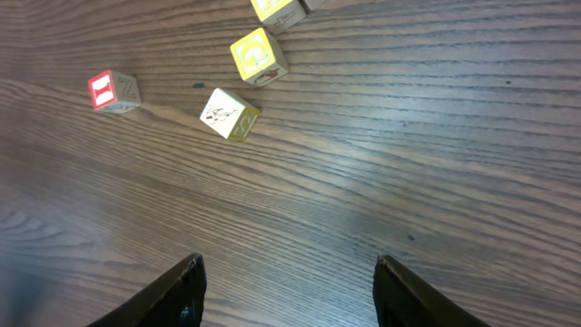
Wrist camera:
**If each object's y is its pixel distance from the top edge of the image, which is farther from zero, the pale violin block at pixel (287, 16) or the yellow-faced cube at pixel (231, 114)?
a. the pale violin block
b. the yellow-faced cube**
b

**Would a leftward sideways sweep of the gripper, in the camera's view, be the direction that could clip the yellow-faced cube at pixel (231, 114)?
a. yes
b. no**
a

